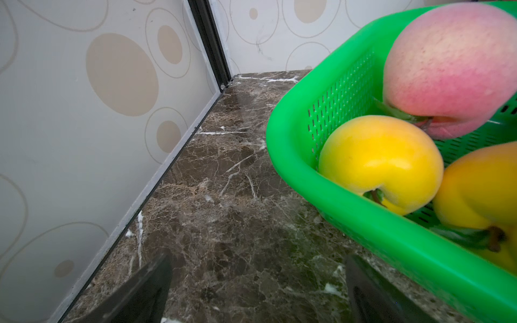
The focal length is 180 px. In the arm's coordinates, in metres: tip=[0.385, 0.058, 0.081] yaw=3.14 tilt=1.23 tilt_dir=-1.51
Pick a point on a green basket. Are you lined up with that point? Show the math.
Green basket: pixel (332, 95)
Going straight down, the gripper lands at: (273, 292)
Offset right in the picture ≈ 0.075 m
Offset up in the picture ≈ 0.133 m
Picture right, in the arm's axes = (cos(yaw), sin(yaw)) = (cos(3.14), sin(3.14)) = (-1.000, 0.002)
Picture up, in the arm's axes = (-sin(yaw), cos(yaw)) = (-0.002, -1.000)
Move = offset right × picture right + offset up × picture up = 0.075 × (-1.000, 0.002) + 0.133 × (-0.002, -1.000) = (-0.075, -0.133) m
Goal = tip + move = (0.385, 0.058) + (-0.075, -0.133) = (0.310, -0.075) m
Distance to move = √((-0.075)² + (-0.133)²) = 0.153 m
Lined up (within 0.02 m)? 0.153 ≥ 0.02, so no
